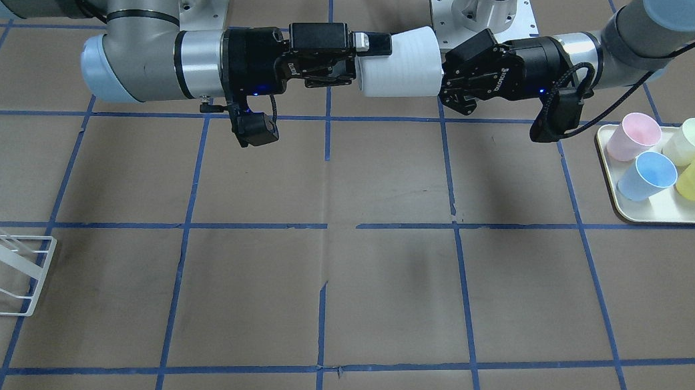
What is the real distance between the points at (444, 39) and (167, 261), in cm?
74.9
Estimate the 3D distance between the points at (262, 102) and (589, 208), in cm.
69.0
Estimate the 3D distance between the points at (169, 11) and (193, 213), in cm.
44.1
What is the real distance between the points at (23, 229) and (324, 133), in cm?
56.4
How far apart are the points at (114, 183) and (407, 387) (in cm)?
63.7
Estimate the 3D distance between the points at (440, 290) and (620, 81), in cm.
43.6
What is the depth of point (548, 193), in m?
0.904
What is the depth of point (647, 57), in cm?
53.3
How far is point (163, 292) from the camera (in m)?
0.780
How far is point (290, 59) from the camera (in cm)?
49.7
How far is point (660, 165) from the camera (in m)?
0.873
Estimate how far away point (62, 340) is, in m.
0.735
